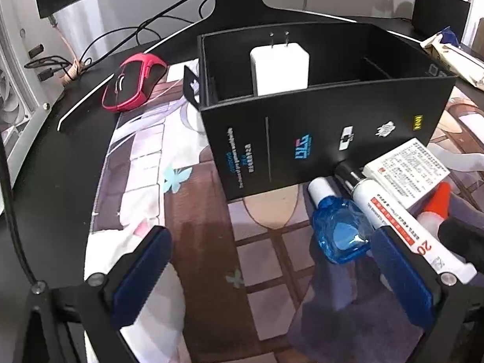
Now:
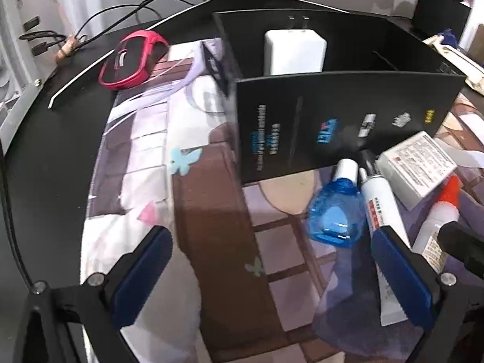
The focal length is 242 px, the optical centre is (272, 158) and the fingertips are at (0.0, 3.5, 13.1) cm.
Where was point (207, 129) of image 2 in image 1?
[198, 149]
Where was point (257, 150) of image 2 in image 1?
[235, 169]
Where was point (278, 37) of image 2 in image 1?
[260, 56]
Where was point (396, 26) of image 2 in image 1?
[385, 31]
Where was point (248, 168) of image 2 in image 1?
[230, 186]
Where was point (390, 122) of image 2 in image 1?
[373, 133]
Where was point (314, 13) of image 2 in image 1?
[297, 27]
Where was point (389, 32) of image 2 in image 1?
[372, 39]
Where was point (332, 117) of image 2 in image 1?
[306, 133]
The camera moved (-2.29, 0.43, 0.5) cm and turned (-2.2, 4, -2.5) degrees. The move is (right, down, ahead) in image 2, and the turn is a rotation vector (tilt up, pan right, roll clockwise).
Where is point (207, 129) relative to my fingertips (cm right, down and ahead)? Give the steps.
In image 1: (198, 149)
Lens distortion: small
Without the rotation = (198, 149) rotated by (2.2, -4, 2.5) degrees = (180, 136)
Disparity in x = 180 - 207 = -27 px
Pixels from centre = 180 - 272 = -92 px
Depth = (focal length · move right - pixels from centre · move ahead) / disparity = (242 · (-2.29) - (-92) · 0.5) / (-27) = (-554.18 - (-46)) / (-27) = -508.18 / (-27) = 18.8 cm
Right of the camera ≈ -5.2 cm
Down from the camera ≈ -2.3 cm
From the fingertips = (right, down, depth) - fingertips = (-5.2, -2.3, 18.8) - (0.0, 3.5, 13.1) = (-5.2, -5.8, 5.7) cm
Between the fingers? no
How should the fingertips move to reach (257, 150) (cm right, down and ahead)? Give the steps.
In image 1: (235, 169)
Lens distortion: small
Without the rotation = (235, 169) rotated by (2.2, -4, 2.5) degrees = (217, 158)
Disparity in x = 217 - 257 = -40 px
Pixels from centre = 217 - 272 = -55 px
Depth = (focal length · move right - pixels from centre · move ahead) / disparity = (242 · (-2.29) - (-55) · 0.5) / (-40) = (-554.18 - (-27.5)) / (-40) = -526.68 / (-40) = 13.2 cm
Right of the camera = (x - centre x) · depth / focal length = (257 - 272) · 13.2 / 242 = -0.8 cm
Down from the camera = (y - centre y) · depth / focal length = (150 - 158) · 13.2 / 242 = -0.4 cm
From the fingertips = (right, down, depth) - fingertips = (-0.8, -0.4, 13.2) - (0.0, 3.5, 13.1) = (-0.8, -3.9, 0.1) cm
Between the fingers? no
